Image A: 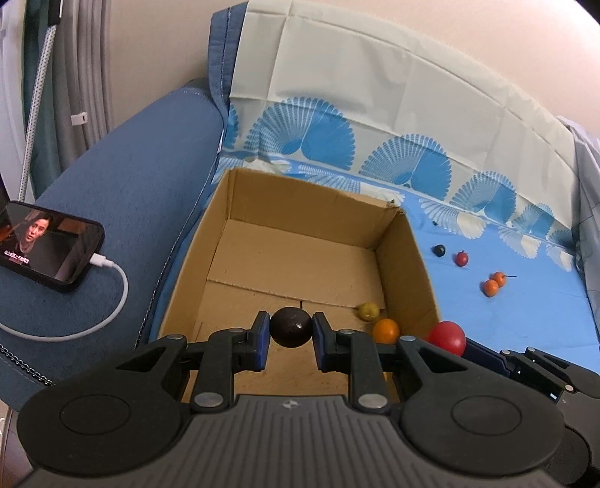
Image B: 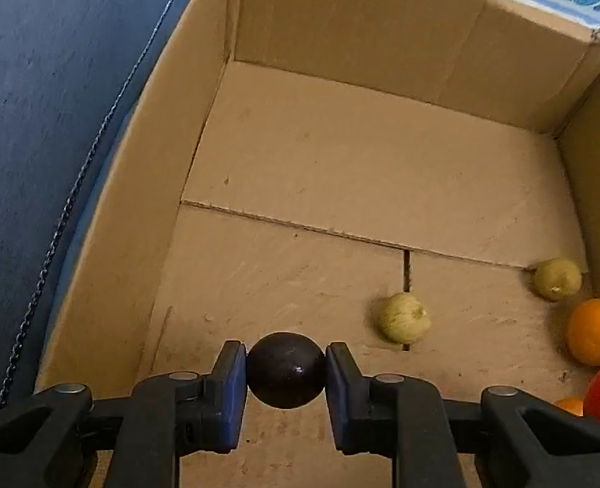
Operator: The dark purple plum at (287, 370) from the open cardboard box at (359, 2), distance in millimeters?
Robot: ~257 millimetres
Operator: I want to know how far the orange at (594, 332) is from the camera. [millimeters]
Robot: ~252 millimetres
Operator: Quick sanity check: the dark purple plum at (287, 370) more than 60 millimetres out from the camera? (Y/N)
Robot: Y
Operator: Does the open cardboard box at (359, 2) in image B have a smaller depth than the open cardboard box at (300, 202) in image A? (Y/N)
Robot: Y
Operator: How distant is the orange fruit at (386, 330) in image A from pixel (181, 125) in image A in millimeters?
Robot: ~463 millimetres
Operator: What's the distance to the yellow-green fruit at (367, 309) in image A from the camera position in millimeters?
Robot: ~366 millimetres
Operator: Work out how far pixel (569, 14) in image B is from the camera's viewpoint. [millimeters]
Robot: ~509 millimetres
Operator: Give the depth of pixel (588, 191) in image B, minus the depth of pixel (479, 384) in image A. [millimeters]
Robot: 263 millimetres
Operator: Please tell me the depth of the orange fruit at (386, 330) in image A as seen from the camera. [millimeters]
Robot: ~335 millimetres
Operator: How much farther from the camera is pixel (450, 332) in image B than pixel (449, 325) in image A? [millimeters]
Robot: 103 millimetres
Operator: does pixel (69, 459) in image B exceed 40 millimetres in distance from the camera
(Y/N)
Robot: Y
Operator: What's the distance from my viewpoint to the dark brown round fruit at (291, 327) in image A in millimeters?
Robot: ~131 millimetres
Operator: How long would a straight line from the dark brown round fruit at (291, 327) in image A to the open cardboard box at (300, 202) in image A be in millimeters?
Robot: ~314 millimetres
